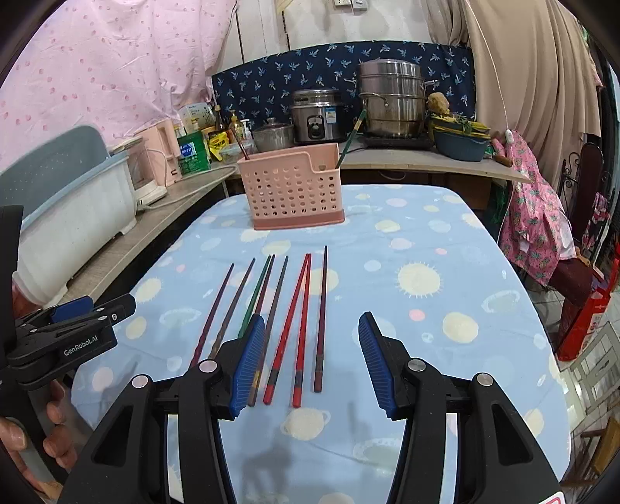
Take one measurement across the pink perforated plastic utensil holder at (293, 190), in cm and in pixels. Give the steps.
Actual span ≈ 18.2 cm
Edge pixels: (245, 193), (341, 182)
Apparent span = √((341 - 245)² + (193 - 182)²) = 97 px
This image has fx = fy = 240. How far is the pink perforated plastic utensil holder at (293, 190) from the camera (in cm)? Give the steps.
Distance from the camera = focal length × actual span / apparent span = 240 × 18.2 / 97 = 45.0 cm
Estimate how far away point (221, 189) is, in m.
0.771
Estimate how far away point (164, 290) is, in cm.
36.4
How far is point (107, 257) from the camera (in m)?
0.372
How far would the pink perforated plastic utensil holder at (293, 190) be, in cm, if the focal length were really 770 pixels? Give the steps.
Distance from the camera = focal length × actual span / apparent span = 770 × 18.2 / 97 = 144.5 cm
